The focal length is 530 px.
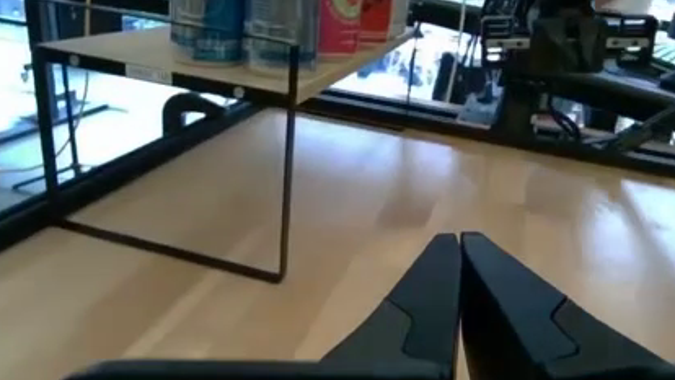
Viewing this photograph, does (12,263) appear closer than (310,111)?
Yes

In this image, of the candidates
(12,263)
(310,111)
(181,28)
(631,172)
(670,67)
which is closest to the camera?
(181,28)

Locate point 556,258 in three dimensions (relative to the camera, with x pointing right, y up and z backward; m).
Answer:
(0.199, -0.062, -0.460)

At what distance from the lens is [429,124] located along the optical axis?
75.0 cm

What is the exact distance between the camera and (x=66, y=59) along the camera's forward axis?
392 mm

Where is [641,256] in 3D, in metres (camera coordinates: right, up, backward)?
(0.288, -0.064, -0.471)

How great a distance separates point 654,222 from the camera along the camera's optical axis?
53.7cm

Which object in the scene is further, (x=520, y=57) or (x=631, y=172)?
(x=631, y=172)

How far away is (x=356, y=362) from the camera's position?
5.8cm

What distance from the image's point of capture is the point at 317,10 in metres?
0.38

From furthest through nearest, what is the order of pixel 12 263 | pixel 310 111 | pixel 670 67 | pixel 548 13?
pixel 670 67, pixel 310 111, pixel 548 13, pixel 12 263

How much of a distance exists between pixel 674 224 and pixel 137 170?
22.45 inches

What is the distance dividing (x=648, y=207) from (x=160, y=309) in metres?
0.52

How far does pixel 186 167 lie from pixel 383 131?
279mm

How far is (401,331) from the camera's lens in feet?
0.21

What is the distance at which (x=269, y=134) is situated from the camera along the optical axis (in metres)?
0.70

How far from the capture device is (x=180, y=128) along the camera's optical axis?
2.121ft

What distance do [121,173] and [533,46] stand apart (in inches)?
17.30

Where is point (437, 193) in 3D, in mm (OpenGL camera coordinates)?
(110, -3, -569)

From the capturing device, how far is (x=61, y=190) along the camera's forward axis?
480 millimetres

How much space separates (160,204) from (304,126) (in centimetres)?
27.1

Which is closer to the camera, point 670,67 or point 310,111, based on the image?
point 310,111

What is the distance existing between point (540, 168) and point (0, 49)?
409.5 cm
